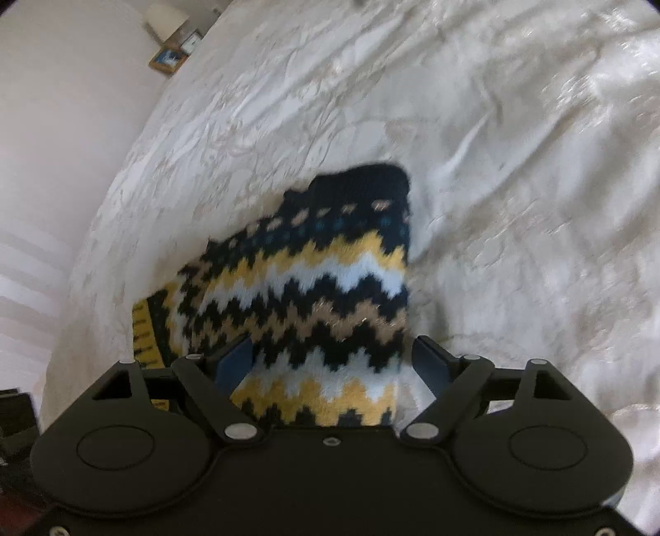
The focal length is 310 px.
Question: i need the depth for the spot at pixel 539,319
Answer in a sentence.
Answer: The camera is separated from the spot at pixel 539,319 by 11.3 cm.

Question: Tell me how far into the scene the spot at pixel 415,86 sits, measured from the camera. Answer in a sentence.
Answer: The camera depth at the spot at pixel 415,86 is 19.7 cm.

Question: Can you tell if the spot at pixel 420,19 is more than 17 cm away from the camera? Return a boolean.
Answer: True

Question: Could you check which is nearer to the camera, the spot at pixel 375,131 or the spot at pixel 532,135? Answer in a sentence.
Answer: For the spot at pixel 375,131 versus the spot at pixel 532,135, closer to the camera is the spot at pixel 532,135.

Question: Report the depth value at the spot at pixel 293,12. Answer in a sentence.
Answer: From where the picture was taken, the spot at pixel 293,12 is about 43.7 cm away.

